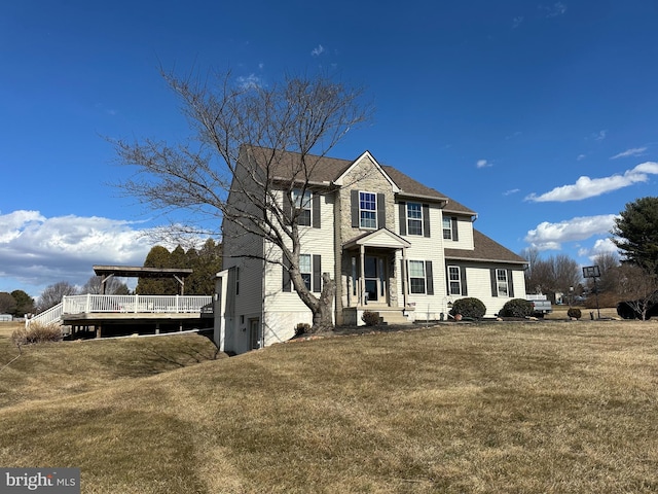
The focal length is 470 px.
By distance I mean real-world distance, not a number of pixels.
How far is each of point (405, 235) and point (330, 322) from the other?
7843 mm

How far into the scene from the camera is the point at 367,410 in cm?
741

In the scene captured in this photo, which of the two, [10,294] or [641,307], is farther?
[10,294]

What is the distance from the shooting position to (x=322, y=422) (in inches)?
271

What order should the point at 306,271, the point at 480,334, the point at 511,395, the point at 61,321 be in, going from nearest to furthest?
the point at 511,395
the point at 480,334
the point at 306,271
the point at 61,321

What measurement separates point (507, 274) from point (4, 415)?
2345 cm

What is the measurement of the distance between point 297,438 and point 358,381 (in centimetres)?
308

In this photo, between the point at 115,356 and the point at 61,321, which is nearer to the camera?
the point at 115,356

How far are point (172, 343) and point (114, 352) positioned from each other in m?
3.62

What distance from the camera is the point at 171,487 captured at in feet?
16.0

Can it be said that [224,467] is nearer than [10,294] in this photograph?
Yes

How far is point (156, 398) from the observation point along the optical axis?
29.1 feet

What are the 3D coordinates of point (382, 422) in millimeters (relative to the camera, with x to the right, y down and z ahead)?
(776, 2520, 6801)

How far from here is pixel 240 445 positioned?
614 centimetres

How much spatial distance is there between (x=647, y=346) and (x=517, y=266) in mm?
14956

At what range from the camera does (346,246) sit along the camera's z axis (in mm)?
20344

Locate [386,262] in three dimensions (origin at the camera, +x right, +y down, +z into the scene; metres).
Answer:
(2.61, 0.73, 21.62)

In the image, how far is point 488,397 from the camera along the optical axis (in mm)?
7707

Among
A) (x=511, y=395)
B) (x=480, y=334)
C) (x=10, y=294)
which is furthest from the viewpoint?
(x=10, y=294)

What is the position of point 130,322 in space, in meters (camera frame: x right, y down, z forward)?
(-11.20, 4.25, 26.64)

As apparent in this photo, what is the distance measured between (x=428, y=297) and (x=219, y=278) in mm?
11075

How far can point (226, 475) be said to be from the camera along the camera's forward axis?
16.8 feet

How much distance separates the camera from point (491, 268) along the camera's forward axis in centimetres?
2556
